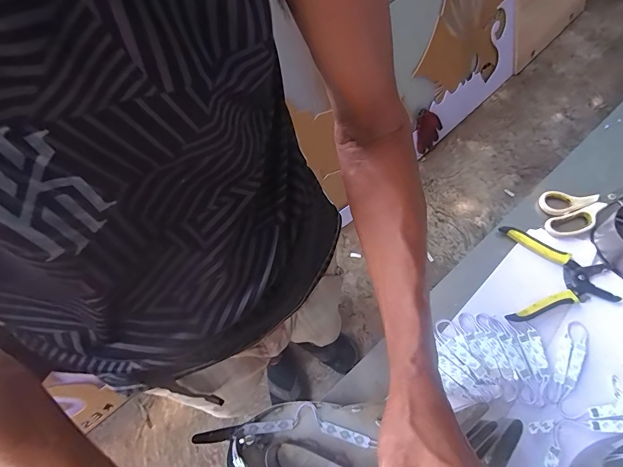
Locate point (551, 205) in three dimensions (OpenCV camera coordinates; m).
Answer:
(0.366, -0.043, 0.546)

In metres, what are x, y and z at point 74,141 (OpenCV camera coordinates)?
(-0.113, -0.044, 0.195)

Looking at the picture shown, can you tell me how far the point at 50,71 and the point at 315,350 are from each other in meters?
1.179

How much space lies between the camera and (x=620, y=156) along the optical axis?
1.887 ft

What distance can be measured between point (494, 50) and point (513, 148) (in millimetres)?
429

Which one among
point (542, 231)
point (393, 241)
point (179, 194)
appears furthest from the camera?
point (542, 231)

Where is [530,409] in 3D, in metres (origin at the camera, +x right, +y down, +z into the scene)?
(0.267, 0.215, 0.437)

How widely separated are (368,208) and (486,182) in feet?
4.343

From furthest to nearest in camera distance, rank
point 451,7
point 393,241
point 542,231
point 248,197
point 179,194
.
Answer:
point 451,7, point 542,231, point 393,241, point 248,197, point 179,194

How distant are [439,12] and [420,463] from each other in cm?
137.1

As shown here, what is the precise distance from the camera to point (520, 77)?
1.686 meters

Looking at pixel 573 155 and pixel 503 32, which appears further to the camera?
pixel 503 32

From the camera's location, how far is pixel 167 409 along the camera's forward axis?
126.4 centimetres

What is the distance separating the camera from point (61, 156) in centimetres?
19.9

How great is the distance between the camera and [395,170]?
336 mm

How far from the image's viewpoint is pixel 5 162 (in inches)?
7.24

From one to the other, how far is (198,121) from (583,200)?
22.60 inches

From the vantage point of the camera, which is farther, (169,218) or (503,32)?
(503,32)

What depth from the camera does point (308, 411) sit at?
465mm

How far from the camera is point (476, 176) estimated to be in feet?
4.926

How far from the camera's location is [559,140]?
1531 millimetres

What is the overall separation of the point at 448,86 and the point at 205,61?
1.521m

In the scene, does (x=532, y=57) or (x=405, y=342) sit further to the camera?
(x=532, y=57)
